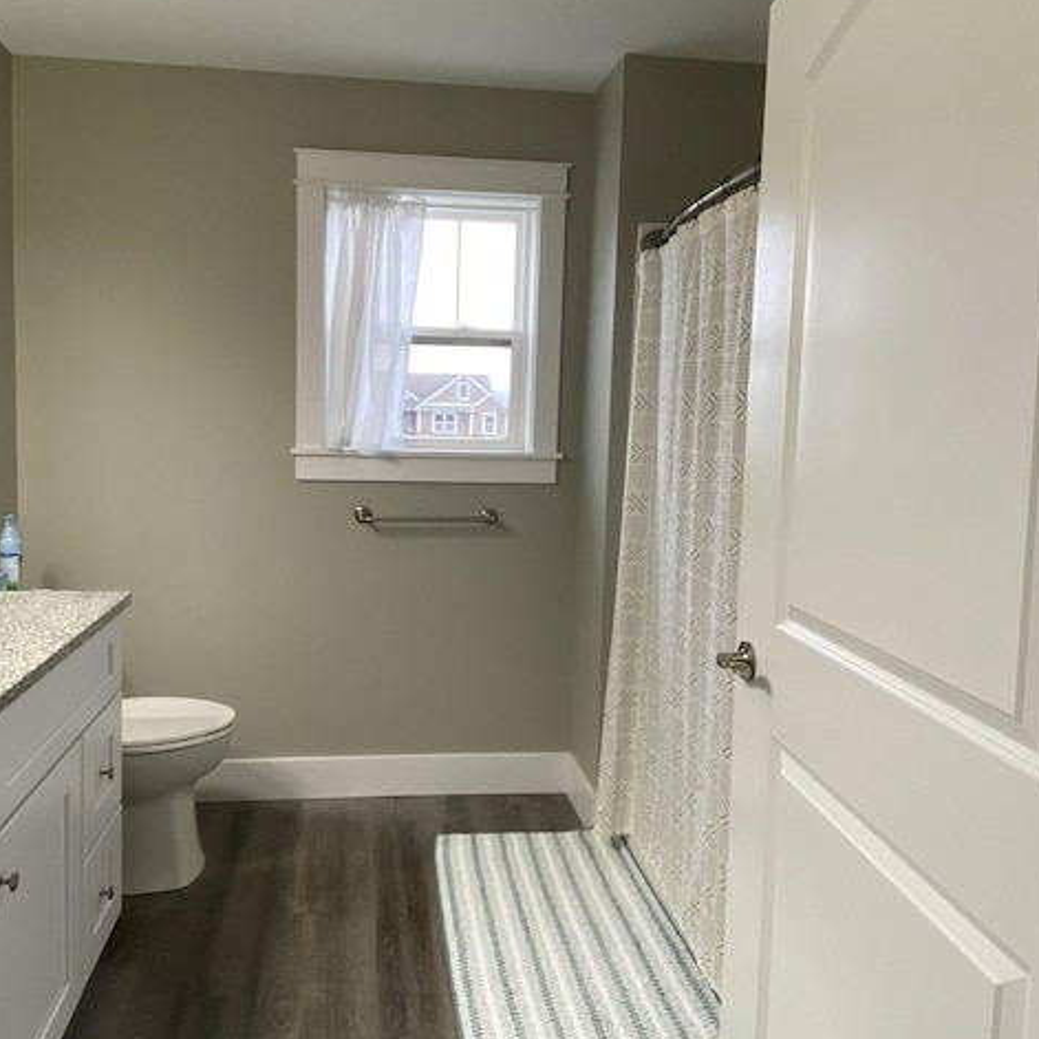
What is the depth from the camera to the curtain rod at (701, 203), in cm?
206.8
